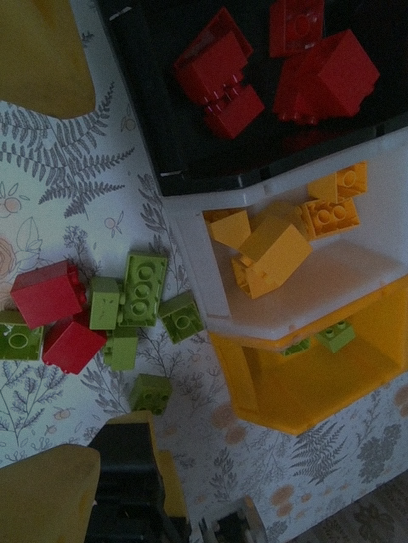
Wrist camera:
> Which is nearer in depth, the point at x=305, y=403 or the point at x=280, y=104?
The point at x=280, y=104
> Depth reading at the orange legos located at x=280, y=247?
23.9cm
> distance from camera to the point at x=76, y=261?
25.8cm
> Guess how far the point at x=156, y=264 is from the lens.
27.3cm
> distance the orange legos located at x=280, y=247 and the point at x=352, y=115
10.1cm
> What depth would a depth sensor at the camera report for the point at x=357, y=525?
60.0cm
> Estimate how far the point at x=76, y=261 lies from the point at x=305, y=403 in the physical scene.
25.4cm
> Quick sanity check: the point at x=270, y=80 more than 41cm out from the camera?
No
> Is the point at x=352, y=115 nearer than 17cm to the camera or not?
No
